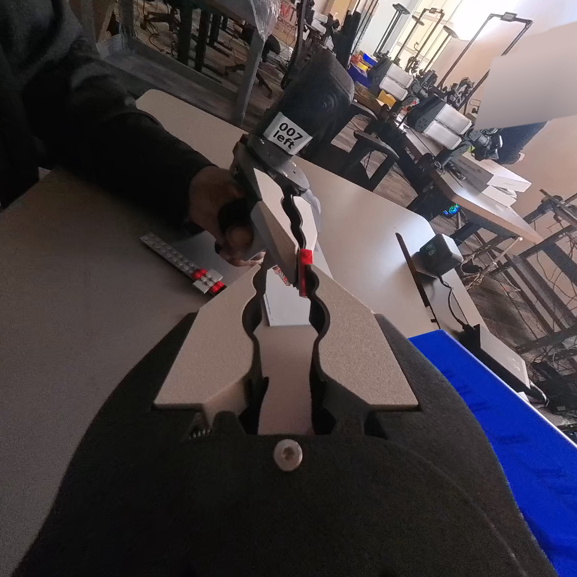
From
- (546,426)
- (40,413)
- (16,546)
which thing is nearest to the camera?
(16,546)

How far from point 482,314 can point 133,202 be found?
2.965 m

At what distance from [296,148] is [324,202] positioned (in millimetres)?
279

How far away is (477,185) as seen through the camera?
1.335m

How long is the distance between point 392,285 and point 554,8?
580.5 centimetres

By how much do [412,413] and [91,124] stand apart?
387 mm

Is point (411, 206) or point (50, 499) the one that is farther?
point (411, 206)

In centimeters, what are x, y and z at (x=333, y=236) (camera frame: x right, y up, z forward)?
(8.3, 9.7, 45.3)

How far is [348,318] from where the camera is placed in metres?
0.093

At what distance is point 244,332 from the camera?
0.280 ft

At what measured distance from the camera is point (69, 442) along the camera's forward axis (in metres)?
0.164

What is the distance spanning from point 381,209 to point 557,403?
8.498ft

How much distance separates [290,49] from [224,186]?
19.698ft

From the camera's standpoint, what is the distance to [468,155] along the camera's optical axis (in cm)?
145.8

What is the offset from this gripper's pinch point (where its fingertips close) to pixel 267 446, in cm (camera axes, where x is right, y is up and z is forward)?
(-0.3, -4.9, -10.1)

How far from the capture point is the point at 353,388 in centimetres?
6.8

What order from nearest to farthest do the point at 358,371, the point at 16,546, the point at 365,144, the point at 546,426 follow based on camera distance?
the point at 358,371 < the point at 16,546 < the point at 546,426 < the point at 365,144

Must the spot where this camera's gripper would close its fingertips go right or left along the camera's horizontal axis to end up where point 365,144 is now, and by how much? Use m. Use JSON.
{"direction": "right", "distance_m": 0.355}

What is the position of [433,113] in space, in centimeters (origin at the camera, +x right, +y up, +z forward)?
(58.8, 70.9, 98.2)

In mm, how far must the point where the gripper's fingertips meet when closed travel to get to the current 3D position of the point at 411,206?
1336

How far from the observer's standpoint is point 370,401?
0.214 feet

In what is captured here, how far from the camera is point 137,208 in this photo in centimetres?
29.9

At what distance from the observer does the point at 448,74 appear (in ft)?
12.640

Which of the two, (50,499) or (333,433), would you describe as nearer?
(333,433)

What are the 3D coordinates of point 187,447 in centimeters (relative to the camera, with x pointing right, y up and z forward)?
(-2.1, -3.4, 5.1)

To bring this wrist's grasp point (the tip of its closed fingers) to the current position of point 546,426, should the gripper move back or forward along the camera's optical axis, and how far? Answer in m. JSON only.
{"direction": "forward", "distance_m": 0.079}
